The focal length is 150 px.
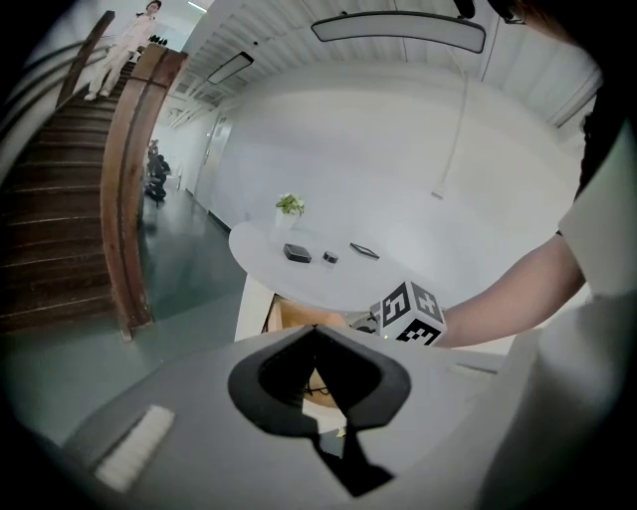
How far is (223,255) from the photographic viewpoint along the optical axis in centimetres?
158.4

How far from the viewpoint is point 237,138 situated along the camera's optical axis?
1902 mm

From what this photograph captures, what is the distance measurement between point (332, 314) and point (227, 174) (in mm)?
2578

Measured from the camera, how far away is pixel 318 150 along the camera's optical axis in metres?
1.26

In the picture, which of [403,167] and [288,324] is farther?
[403,167]

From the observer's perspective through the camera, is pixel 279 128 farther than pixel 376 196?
Yes

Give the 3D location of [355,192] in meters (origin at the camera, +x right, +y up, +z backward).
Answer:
(0.329, 0.476, -1.137)

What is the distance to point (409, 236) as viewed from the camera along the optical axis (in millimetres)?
970

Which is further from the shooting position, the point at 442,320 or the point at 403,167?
the point at 403,167

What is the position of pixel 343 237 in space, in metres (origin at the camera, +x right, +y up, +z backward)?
(0.240, 0.119, -1.223)

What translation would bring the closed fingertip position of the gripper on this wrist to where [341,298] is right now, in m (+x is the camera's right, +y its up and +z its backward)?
(0.050, -0.046, -0.199)

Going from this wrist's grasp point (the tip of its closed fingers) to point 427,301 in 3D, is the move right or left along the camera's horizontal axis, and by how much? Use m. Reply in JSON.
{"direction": "right", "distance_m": 0.135}

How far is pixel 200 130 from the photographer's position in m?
2.79

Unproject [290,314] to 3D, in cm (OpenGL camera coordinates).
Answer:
(-8.1, -20.4, -46.6)

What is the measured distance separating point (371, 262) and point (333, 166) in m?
0.95

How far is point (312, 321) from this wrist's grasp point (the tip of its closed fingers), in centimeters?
42.7

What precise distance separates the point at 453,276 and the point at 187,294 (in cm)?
198.8

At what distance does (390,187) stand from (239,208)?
186.0 centimetres

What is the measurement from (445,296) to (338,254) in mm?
862

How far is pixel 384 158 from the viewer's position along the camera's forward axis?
39.04 inches

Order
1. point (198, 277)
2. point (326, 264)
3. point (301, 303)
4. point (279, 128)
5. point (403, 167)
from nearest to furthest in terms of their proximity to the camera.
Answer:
point (301, 303), point (326, 264), point (403, 167), point (198, 277), point (279, 128)

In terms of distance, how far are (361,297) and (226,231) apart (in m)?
2.34

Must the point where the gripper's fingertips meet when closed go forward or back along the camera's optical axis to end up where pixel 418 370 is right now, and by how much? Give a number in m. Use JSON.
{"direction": "back", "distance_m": 0.067}

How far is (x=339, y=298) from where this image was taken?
306mm

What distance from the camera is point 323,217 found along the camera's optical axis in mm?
1297

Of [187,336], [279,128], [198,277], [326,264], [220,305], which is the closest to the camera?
[326,264]

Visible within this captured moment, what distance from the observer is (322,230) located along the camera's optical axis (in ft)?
4.31
